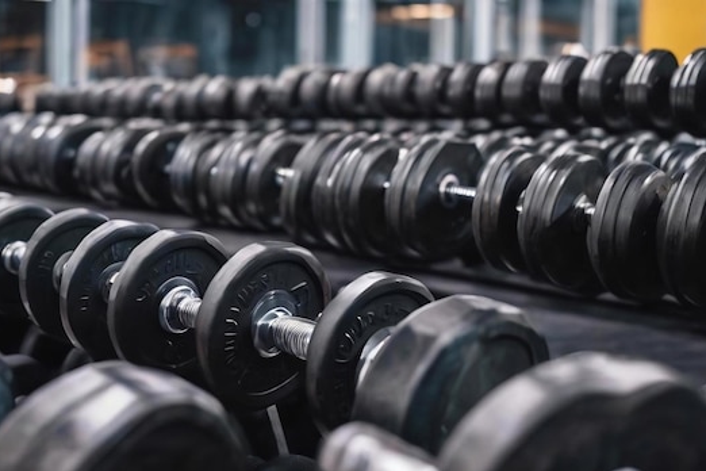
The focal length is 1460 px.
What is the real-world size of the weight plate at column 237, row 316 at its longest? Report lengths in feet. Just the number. 0.6
